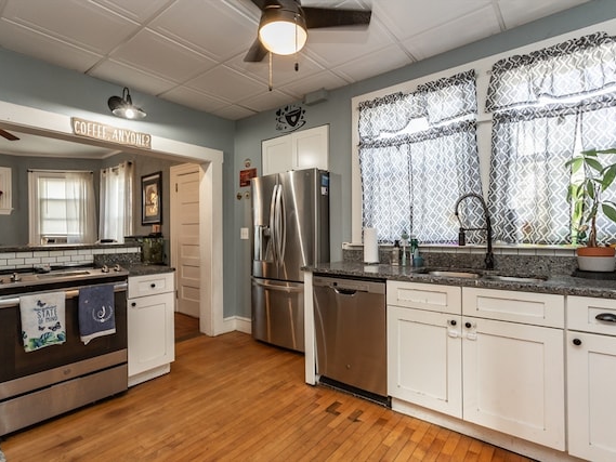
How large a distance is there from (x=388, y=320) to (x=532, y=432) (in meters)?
0.91

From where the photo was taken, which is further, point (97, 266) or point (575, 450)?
point (97, 266)

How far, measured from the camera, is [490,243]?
228 centimetres

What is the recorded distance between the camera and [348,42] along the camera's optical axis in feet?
8.01

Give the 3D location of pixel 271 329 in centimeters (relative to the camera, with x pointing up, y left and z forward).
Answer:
(-102, 38, 345)

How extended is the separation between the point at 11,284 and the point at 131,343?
35.5 inches

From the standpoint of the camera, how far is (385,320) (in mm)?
2220

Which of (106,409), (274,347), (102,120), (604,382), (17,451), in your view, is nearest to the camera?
(604,382)

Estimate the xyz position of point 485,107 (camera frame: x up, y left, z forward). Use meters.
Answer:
(0.89, -1.28, 2.39)

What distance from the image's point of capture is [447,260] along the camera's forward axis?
2.55 metres

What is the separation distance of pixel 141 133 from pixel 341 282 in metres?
2.33

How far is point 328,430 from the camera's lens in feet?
6.66

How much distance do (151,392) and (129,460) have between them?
0.80 meters

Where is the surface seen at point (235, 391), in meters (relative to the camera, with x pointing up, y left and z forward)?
(-1.22, 0.55, 2.54)

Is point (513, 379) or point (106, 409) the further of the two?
point (106, 409)

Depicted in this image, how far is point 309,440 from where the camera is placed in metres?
1.93

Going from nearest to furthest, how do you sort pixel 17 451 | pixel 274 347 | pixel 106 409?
pixel 17 451 < pixel 106 409 < pixel 274 347

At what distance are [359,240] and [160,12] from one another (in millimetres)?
2231

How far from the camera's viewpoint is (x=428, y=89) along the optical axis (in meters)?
2.62

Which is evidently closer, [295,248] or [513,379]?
[513,379]

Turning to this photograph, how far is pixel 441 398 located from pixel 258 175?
2.87 m

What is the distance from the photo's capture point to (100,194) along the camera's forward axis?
19.9 feet

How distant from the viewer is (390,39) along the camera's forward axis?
2411 millimetres
